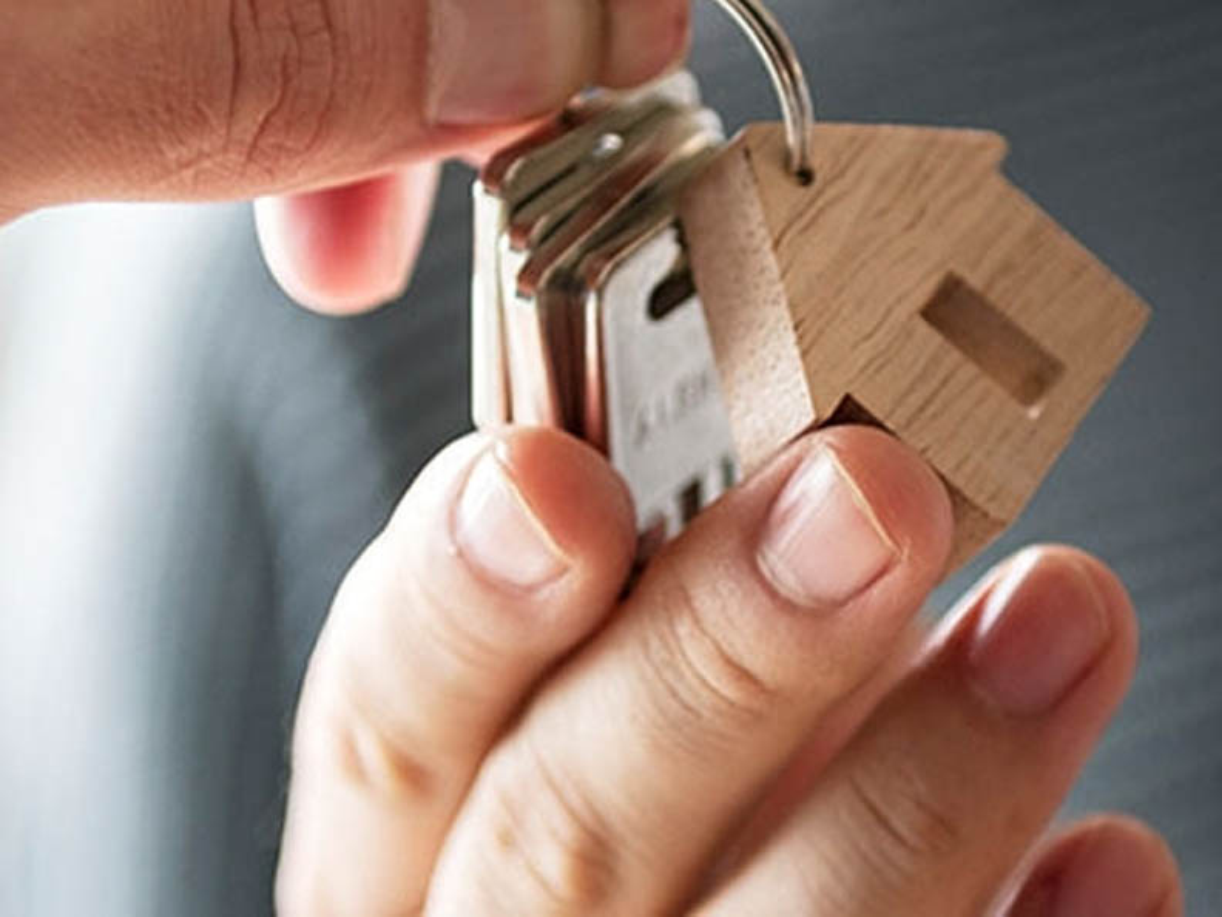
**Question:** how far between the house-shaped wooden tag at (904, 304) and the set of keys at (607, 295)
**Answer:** 2.2 cm

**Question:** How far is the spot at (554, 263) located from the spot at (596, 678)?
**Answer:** 3.5 cm

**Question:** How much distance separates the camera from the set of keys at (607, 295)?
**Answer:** 24.4 cm

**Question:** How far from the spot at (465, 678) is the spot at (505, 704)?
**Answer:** 0.7 cm

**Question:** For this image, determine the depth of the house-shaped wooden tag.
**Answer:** 24.2 cm

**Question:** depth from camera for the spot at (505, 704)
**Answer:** 26.7 cm

